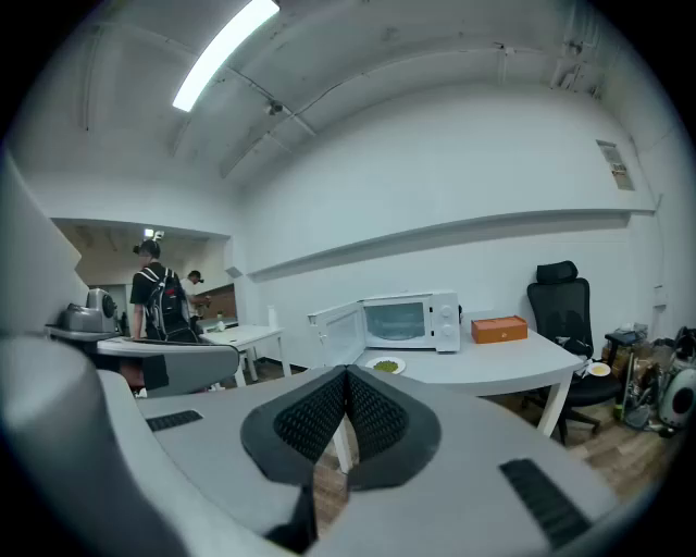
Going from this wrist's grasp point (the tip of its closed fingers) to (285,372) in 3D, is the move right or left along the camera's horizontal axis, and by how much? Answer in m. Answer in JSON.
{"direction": "left", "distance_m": 0.647}

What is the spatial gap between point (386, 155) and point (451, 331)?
1.633m

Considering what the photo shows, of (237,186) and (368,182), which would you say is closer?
(368,182)

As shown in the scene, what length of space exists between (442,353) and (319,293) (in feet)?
4.895

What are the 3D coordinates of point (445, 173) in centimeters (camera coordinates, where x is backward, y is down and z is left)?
(-113.0, -91.8, -82.7)

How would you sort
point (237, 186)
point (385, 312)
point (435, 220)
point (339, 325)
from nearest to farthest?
1. point (339, 325)
2. point (385, 312)
3. point (435, 220)
4. point (237, 186)

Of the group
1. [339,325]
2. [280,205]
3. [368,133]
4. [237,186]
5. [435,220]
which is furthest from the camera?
[237,186]

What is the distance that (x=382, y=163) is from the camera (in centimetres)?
138.0

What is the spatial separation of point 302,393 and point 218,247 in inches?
154.79

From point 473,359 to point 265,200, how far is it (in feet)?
9.328

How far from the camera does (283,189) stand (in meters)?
2.007

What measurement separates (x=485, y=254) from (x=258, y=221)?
9.370 feet

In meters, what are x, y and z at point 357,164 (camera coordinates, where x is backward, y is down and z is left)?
(-1.498, -1.213, -0.096)

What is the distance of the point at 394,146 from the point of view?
1.316 metres

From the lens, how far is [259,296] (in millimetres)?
2466

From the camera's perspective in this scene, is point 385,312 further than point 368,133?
No

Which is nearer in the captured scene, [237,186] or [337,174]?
[337,174]

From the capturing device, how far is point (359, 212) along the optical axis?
1.502 metres

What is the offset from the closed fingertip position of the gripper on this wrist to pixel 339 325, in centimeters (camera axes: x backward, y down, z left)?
(-51.3, 11.8, 2.4)

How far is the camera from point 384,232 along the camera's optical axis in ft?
4.581

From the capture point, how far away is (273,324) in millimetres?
1491

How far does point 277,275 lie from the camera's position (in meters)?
2.236

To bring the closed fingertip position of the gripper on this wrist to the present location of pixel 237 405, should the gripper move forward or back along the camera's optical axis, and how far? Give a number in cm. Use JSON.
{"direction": "back", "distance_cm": 5.8}

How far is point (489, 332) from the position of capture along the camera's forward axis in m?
0.581

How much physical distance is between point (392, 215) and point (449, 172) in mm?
640

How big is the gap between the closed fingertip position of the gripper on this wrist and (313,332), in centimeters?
40.3

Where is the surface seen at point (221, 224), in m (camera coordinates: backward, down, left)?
(-2.138, -0.895, 1.993)
